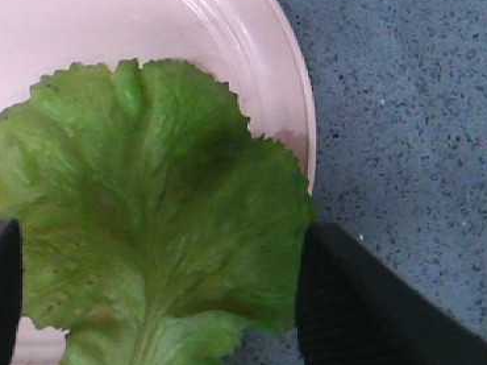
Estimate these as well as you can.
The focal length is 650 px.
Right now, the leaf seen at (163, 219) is 3.8 inches from the gripper tips.
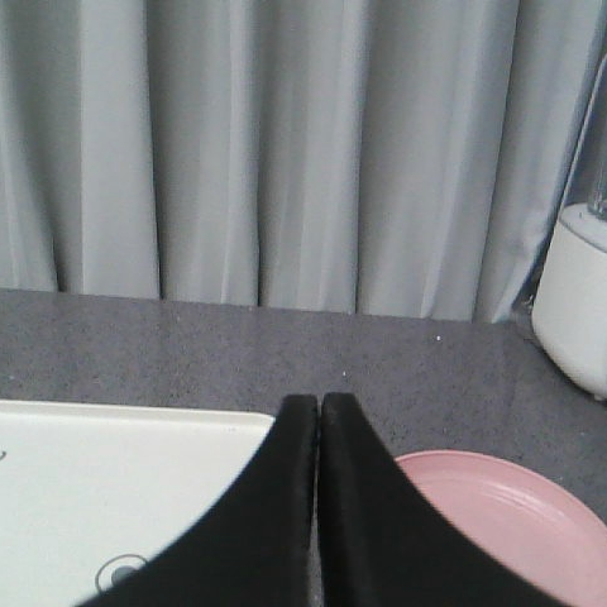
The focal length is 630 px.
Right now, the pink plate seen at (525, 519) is 16.7 inches from the gripper tips.
